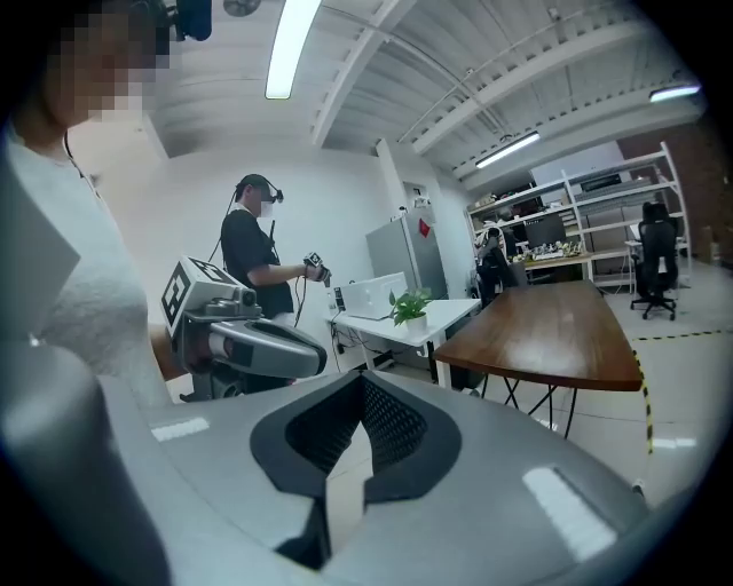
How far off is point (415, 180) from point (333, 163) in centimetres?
117.1

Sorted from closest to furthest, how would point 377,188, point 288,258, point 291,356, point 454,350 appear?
point 291,356 < point 454,350 < point 288,258 < point 377,188

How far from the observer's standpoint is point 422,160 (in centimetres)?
237.8

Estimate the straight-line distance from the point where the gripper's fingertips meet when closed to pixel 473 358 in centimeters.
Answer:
52.4

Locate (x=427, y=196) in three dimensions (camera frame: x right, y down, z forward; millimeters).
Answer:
(940, -1417, 2326)

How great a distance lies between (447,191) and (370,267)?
2459 millimetres

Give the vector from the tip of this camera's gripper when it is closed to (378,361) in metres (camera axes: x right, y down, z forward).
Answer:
(0.164, 0.724, 1.760)

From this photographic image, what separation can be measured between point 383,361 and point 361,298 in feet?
3.455

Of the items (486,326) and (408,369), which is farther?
(408,369)

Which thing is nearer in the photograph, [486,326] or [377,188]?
[486,326]

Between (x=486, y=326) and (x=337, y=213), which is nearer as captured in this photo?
(x=486, y=326)

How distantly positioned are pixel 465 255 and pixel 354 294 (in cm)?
267.8

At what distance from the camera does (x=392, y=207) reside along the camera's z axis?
7.325 ft

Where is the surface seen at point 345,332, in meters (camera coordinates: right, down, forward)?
(-0.198, 0.425, 1.776)

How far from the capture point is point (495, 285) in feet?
7.246

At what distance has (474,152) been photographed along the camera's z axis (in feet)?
8.303

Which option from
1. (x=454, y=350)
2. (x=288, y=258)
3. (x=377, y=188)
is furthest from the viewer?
(x=377, y=188)

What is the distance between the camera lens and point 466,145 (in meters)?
2.321

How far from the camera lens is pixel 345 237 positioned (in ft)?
6.127

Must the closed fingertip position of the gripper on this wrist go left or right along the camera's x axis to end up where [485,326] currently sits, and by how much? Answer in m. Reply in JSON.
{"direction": "right", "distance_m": 0.516}

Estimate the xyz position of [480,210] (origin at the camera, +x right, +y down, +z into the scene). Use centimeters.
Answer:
(228.0, -160.5, 288.5)

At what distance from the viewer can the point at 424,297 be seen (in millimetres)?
696

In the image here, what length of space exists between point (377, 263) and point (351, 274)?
0.312 m

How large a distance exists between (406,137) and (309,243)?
222.2 cm

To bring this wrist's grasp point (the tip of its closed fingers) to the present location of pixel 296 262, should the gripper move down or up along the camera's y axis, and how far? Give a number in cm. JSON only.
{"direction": "up", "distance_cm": 33.0}

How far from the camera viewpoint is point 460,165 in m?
3.001

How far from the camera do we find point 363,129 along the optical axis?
1818mm
